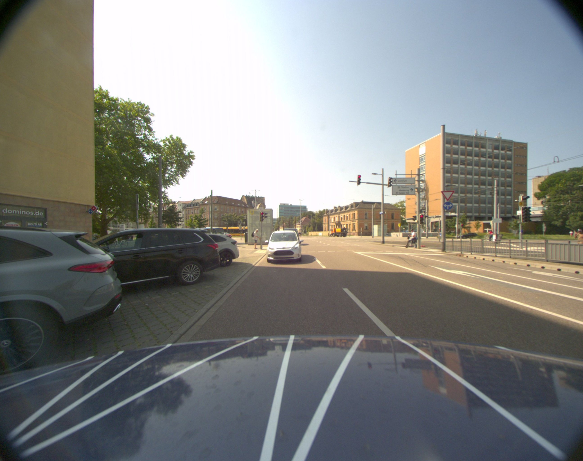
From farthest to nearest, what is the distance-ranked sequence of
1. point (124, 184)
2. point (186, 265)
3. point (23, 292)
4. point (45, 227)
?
1. point (124, 184)
2. point (45, 227)
3. point (186, 265)
4. point (23, 292)

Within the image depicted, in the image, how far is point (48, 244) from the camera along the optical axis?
8.66 ft

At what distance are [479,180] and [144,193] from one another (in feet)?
350

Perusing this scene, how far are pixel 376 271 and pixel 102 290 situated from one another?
7.76 metres

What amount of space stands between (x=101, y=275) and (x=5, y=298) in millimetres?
749

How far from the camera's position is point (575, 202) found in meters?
54.2

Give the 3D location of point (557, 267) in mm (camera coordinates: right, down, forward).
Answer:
(10797, 1412, 8335)

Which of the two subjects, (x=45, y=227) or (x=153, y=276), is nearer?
(x=153, y=276)

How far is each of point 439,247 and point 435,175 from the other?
7293 centimetres

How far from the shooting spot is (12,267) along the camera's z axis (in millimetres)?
2252

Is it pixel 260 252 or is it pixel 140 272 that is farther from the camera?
pixel 260 252

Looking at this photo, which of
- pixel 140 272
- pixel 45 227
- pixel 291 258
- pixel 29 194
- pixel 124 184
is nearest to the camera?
pixel 140 272

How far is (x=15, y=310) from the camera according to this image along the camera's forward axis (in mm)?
2152

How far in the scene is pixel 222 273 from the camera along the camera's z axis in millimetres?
8253

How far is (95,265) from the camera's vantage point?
118 inches

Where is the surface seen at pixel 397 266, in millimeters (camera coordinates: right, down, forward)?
(4528, 1456, 8837)

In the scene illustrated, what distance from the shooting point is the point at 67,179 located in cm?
1237

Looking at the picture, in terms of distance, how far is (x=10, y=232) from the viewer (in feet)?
32.5

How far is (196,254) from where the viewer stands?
19.7ft

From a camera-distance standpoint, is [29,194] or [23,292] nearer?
[23,292]

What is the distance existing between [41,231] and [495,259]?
2447 cm

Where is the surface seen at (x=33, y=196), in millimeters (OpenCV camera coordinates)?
(-13544, -1897, 10707)

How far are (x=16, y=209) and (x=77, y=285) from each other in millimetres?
13517
